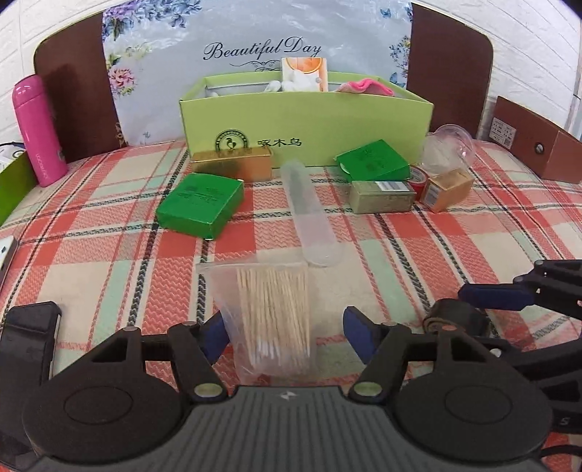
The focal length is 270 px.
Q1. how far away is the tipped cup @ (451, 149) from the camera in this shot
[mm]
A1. Roughly 261 mm from the viewpoint.

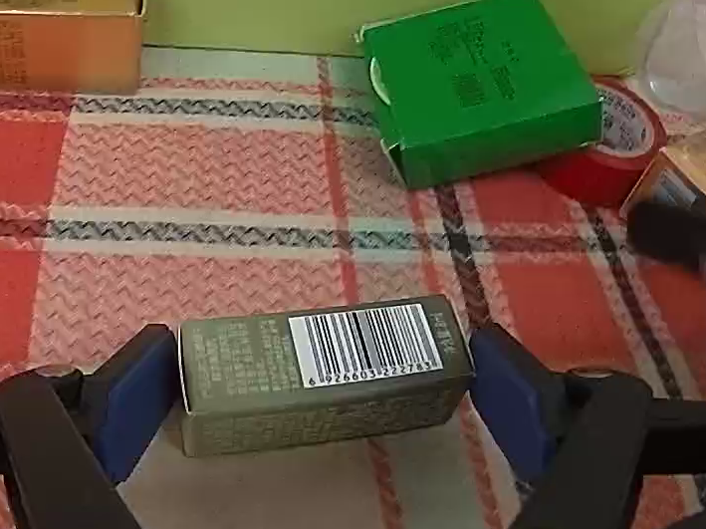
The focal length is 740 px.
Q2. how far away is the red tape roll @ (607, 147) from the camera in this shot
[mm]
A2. Roughly 220 mm from the viewpoint.

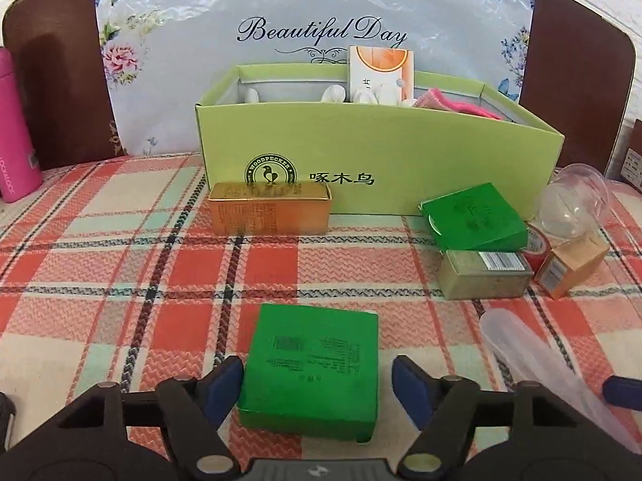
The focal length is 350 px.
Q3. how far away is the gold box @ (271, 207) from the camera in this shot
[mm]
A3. Roughly 228 mm from the viewpoint.

